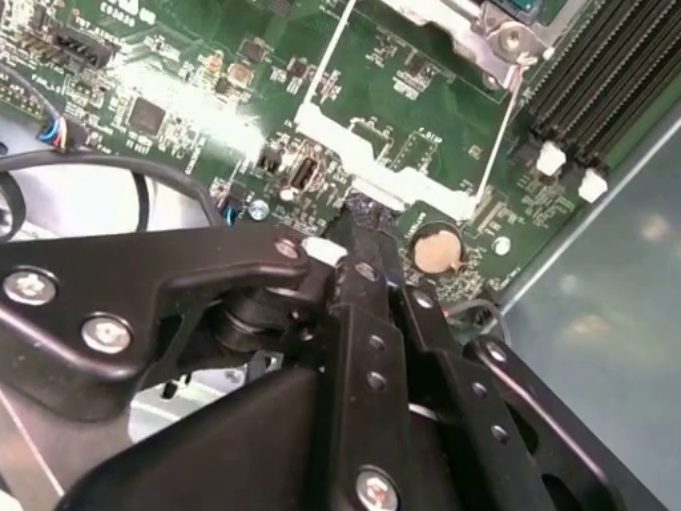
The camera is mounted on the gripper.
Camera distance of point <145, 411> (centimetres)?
15.2
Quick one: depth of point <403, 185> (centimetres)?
20.1
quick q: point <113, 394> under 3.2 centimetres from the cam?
No.
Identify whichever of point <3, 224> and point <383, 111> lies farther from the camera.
point <3, 224>
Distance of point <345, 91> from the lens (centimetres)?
18.8
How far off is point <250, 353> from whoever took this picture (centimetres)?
10.9
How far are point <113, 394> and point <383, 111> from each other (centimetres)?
15.1
